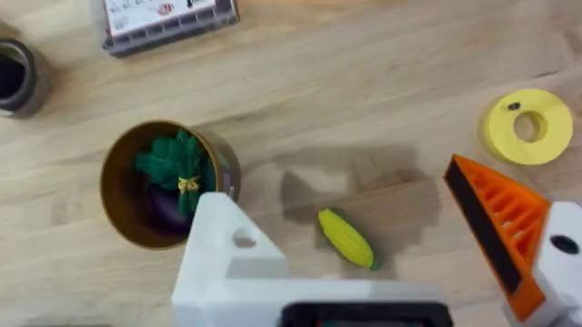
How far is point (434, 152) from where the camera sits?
417mm

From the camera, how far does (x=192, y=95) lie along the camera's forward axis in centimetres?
47.2

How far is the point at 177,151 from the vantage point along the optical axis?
391 mm

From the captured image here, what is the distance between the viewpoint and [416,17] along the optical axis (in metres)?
0.443

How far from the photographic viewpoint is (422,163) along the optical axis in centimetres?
41.7

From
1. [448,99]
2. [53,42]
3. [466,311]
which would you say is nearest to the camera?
[466,311]

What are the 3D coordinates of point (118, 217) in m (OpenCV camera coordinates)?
(-0.198, 0.059, 0.387)

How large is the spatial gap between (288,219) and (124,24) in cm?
35.4

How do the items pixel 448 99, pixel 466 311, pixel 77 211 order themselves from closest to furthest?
pixel 466 311
pixel 448 99
pixel 77 211

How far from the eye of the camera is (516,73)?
1.366ft

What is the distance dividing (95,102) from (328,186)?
1.196 feet

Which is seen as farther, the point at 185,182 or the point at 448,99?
the point at 448,99

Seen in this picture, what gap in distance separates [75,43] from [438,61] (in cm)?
53.0

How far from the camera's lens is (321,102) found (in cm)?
44.5

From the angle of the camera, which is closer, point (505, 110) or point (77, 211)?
point (505, 110)

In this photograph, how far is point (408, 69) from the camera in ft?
1.428

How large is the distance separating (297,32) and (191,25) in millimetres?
149

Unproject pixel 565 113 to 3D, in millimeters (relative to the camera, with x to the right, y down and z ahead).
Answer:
(330, -64, 394)

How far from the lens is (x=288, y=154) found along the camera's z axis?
44.2cm

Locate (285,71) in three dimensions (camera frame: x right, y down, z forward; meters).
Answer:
(-0.005, -0.132, 0.458)

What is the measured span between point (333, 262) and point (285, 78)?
253 millimetres

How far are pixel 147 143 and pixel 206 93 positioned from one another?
0.369ft
